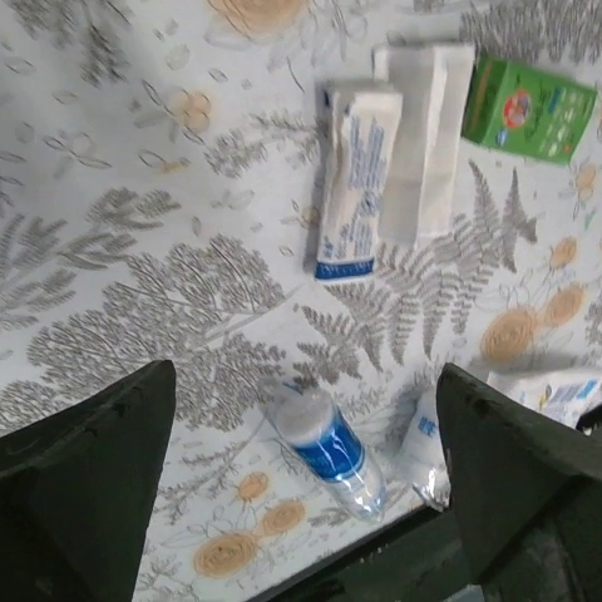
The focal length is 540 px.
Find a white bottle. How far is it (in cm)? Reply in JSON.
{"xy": [309, 423], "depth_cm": 25.8}
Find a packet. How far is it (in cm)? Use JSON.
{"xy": [364, 100], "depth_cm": 20.4}
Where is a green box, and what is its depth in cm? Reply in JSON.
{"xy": [531, 107], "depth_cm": 22.8}
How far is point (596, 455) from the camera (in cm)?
8.4
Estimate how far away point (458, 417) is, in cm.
12.6
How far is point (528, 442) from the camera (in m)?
0.089
